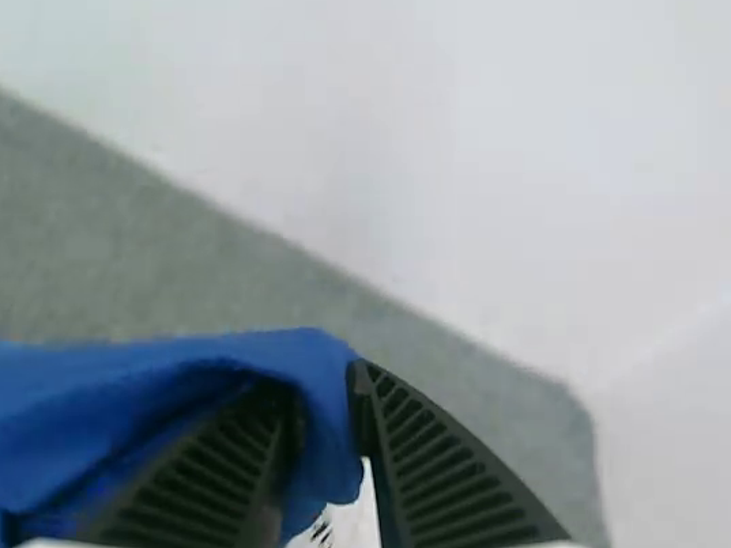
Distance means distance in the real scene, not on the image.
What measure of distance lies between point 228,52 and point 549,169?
0.949ft

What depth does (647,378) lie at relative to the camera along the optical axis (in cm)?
68.0

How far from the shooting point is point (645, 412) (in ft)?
2.169

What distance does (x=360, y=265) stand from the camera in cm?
63.3

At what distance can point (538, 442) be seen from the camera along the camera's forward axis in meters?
0.641

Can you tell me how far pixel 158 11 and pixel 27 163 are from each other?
0.523ft

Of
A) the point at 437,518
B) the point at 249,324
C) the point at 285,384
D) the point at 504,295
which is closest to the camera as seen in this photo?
the point at 437,518

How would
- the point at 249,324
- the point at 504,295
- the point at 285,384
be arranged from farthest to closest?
1. the point at 504,295
2. the point at 249,324
3. the point at 285,384

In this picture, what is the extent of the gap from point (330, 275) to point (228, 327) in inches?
5.53

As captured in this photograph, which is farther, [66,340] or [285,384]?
[66,340]

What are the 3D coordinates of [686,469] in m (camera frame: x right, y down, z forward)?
(0.313, 0.191, 0.594)

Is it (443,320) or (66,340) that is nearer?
(66,340)

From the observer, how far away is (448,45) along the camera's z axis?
470 millimetres

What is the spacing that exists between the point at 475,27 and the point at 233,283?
0.290 meters

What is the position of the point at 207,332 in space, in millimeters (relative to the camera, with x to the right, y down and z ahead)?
(-126, 47, 494)

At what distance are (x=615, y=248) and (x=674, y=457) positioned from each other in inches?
8.64

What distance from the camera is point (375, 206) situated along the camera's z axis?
581 millimetres

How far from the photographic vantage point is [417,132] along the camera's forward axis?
0.523m

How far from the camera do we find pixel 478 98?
49.8 cm

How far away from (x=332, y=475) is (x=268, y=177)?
1.524 feet

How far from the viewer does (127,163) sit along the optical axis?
21.81 inches

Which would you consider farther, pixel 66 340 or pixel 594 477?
pixel 594 477

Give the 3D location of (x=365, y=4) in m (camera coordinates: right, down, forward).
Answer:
(0.000, -0.201, 0.453)
